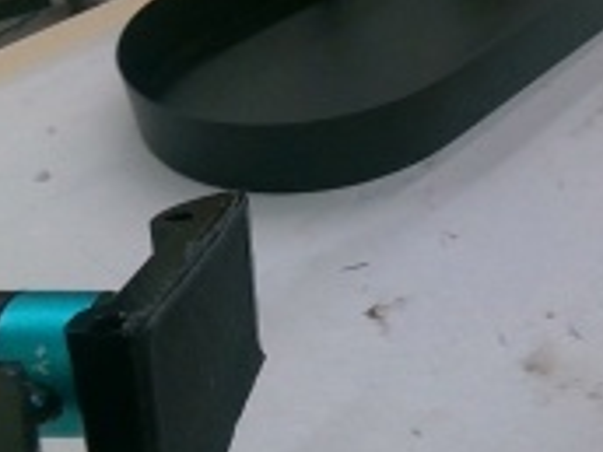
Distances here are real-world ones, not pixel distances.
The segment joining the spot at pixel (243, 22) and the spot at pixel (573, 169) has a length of 18.8 centimetres.
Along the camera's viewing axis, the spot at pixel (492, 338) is 21.3 centimetres out.
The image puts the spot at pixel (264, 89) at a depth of 33.6 centimetres.
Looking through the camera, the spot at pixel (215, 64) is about 36.0 centimetres away.
